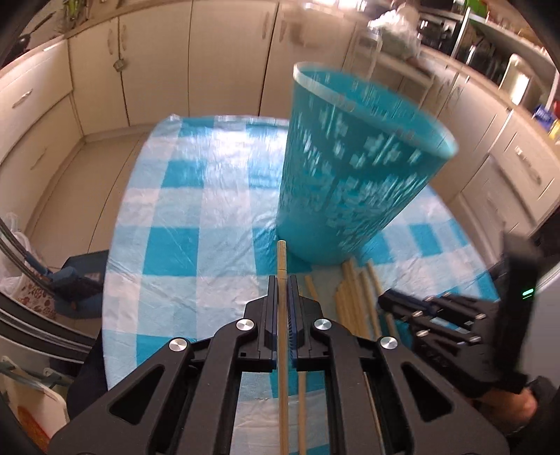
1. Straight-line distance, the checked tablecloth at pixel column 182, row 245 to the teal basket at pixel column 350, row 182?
I get 0.164 m.
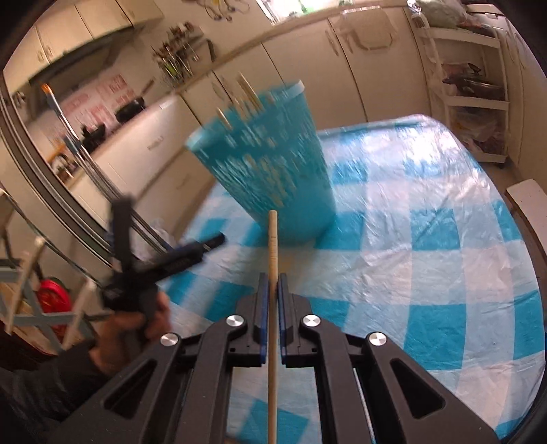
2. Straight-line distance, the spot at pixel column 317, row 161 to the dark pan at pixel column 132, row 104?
I get 1.601 m.
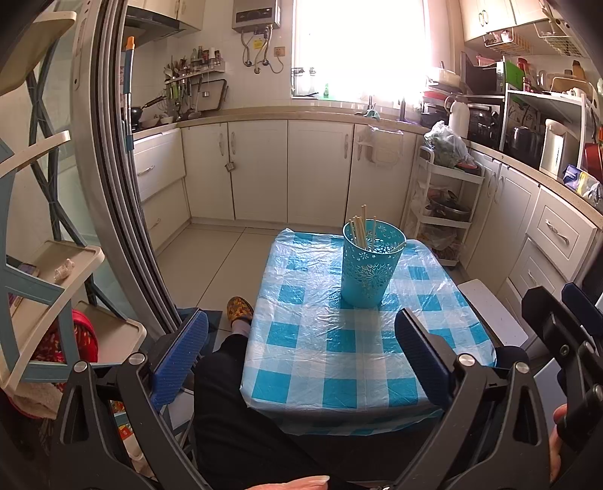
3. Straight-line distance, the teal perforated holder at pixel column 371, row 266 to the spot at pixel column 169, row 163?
I get 1.328 m.
